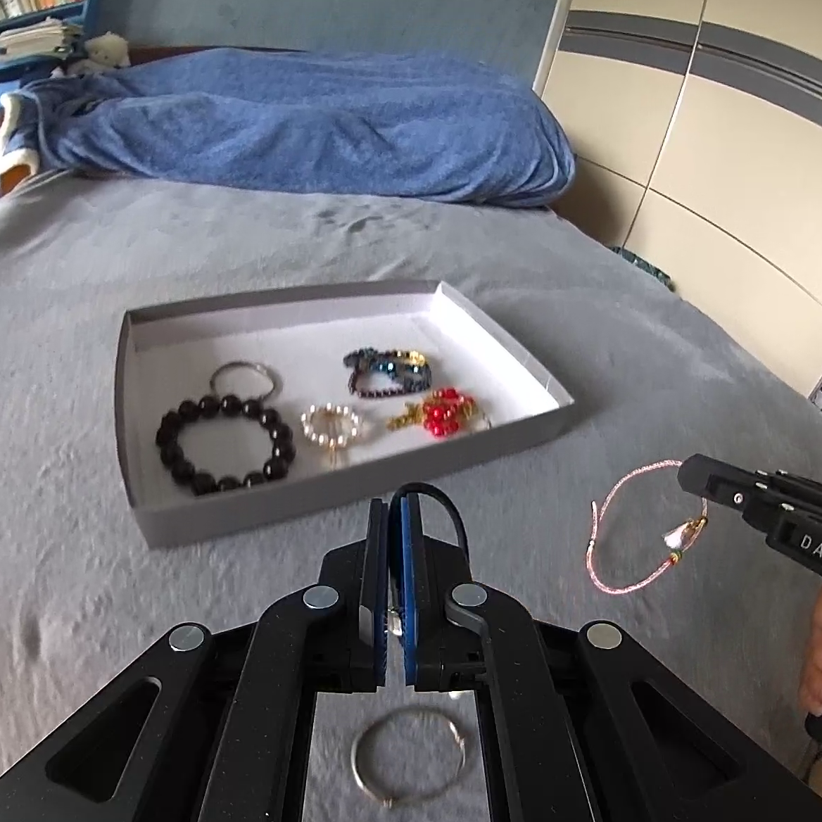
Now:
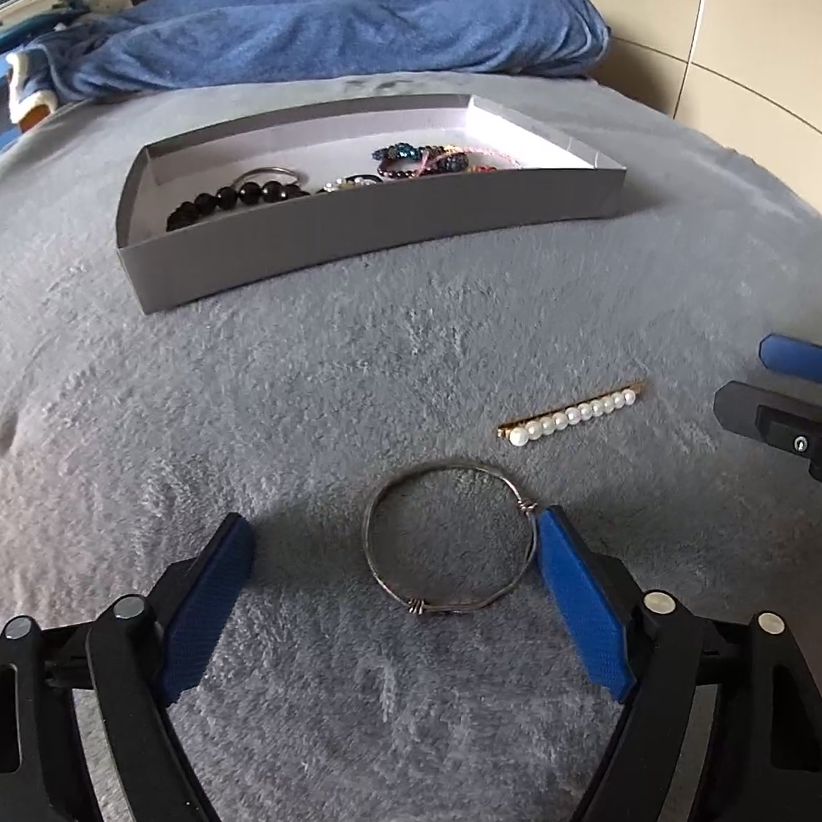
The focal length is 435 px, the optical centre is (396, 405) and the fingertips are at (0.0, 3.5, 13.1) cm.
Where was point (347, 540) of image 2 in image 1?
[341, 763]
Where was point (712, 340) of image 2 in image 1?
[621, 577]
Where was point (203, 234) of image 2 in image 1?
[204, 508]
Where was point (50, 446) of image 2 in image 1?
[84, 667]
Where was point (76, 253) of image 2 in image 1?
[62, 429]
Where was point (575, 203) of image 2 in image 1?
[520, 442]
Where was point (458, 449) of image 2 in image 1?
[412, 699]
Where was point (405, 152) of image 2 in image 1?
[374, 363]
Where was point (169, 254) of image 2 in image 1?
[176, 519]
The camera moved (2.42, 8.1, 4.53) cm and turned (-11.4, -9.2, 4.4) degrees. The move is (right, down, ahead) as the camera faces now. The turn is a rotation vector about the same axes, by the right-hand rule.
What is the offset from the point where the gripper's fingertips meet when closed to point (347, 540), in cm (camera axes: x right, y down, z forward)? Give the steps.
Same point in image 1: (341, 763)
Lens distortion: too large to triangulate
Estimated depth ≈ 11.3 cm
Right of the camera = (x − centre x) × depth / focal length = (347 − 396) × 11.3 / 435 = -1.3 cm
Down from the camera = (y − centre y) × depth / focal length = (540 − 405) × 11.3 / 435 = 3.5 cm
Offset = (right, down, depth) − fingertips = (-1.3, 3.5, 11.3) − (0.0, 3.5, 13.1) = (-1.3, 0.0, -1.8) cm
Would closing now pinch that exact spot? yes
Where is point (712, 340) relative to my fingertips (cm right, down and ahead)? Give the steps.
Same point in image 1: (621, 577)
Lens distortion: too large to triangulate
Estimated depth ≈ 17.5 cm
Right of the camera ≈ 16.0 cm
Down from the camera ≈ -3.3 cm
Offset = (right, down, depth) − fingertips = (16.0, -3.3, 17.5) − (0.0, 3.5, 13.1) = (16.0, -6.8, 4.4) cm
Would closing now pinch that exact spot? no
